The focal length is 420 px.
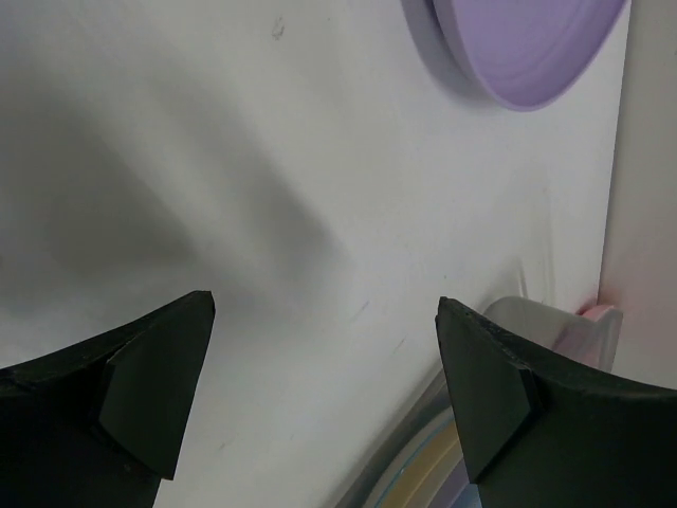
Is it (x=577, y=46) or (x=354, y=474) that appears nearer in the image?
(x=577, y=46)

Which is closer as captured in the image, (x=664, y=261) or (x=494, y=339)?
(x=494, y=339)

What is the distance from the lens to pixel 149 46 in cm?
12.2

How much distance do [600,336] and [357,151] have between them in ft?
0.764

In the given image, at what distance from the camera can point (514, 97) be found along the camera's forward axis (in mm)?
223

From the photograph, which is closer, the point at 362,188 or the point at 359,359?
the point at 362,188

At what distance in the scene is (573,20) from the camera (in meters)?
0.252

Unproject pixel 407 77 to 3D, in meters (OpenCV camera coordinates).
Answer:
(0.033, -0.085, 0.196)

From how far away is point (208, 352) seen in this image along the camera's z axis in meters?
0.182

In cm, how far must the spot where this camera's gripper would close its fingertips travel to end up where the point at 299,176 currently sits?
5.9

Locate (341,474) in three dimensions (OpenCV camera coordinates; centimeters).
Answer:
(0.2, 16.4, 31.4)

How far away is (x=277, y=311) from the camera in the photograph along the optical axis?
0.655ft

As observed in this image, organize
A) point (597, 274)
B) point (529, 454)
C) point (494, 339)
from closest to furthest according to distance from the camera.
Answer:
point (529, 454)
point (494, 339)
point (597, 274)

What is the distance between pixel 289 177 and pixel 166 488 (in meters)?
0.159

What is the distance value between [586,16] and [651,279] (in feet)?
1.404

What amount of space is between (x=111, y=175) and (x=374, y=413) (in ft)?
0.816

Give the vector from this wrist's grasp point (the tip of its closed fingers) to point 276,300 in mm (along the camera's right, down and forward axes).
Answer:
(-23, 3, 47)

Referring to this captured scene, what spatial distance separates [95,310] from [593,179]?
46.6 centimetres

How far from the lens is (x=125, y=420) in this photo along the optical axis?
0.091 m

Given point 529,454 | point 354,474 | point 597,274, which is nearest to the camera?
point 529,454

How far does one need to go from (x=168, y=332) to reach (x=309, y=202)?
92mm

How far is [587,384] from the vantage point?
7.1 centimetres

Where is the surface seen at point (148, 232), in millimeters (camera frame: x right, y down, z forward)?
(-66, -9, 143)

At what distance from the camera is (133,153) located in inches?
5.14

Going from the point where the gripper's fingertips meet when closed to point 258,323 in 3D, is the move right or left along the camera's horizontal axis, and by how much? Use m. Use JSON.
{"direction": "left", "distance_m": 0.031}

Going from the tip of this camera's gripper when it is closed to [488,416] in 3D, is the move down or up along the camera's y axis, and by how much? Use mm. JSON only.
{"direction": "down", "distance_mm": 20}

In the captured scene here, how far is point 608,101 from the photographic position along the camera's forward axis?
1.221 ft
